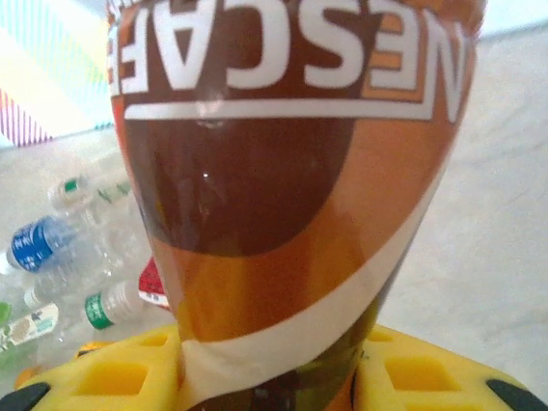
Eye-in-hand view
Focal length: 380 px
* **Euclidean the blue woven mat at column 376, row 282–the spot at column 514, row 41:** No blue woven mat in view.
* **the brown bottle at column 282, row 157 depth (from camera):** 5 centimetres.
